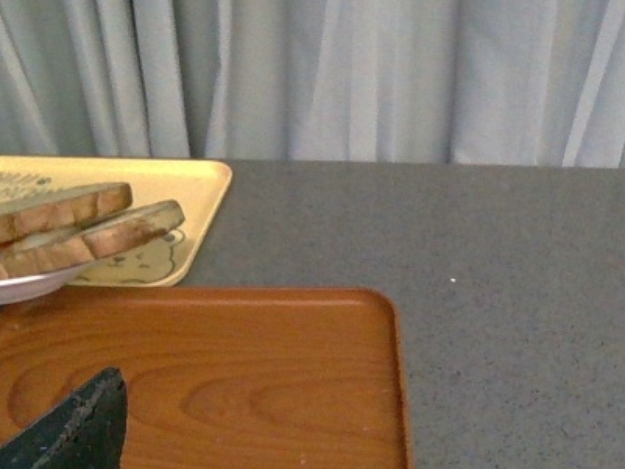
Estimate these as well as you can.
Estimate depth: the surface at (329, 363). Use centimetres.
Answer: 43.9
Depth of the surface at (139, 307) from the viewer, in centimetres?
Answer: 49.9
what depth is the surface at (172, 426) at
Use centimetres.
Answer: 39.5
